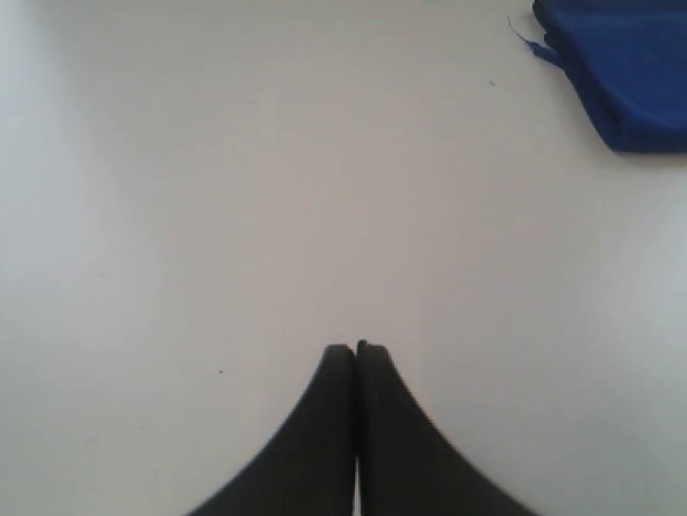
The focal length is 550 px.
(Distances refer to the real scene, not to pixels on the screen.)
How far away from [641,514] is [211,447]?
0.545 ft

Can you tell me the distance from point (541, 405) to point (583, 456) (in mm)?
24

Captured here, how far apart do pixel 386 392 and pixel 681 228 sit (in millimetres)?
280

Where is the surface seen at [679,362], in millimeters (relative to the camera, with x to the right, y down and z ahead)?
(152, 47, 254)

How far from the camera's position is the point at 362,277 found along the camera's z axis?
27.9 cm

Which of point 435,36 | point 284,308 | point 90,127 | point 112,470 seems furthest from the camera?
point 435,36

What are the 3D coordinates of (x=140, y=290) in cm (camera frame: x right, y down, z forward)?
(-9.9, 1.5, 27.2)

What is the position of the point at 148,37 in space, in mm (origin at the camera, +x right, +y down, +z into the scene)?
(-149, -168, 422)

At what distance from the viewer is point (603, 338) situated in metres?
0.261

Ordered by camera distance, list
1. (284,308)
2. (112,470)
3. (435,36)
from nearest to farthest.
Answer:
(112,470), (284,308), (435,36)

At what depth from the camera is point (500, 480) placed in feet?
0.720

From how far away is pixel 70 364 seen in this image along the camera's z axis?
0.247 m

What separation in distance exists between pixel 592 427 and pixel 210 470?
156 millimetres

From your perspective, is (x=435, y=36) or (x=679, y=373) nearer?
(x=679, y=373)

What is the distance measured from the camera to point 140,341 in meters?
0.255

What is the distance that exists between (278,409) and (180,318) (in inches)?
2.61

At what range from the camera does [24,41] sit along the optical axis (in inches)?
16.20

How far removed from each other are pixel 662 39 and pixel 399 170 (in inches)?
9.46

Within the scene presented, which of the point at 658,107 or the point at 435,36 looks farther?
the point at 435,36

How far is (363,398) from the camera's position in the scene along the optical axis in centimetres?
9.3

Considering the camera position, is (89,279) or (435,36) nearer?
(89,279)

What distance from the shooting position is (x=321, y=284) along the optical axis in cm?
27.6

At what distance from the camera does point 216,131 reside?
35.1 centimetres
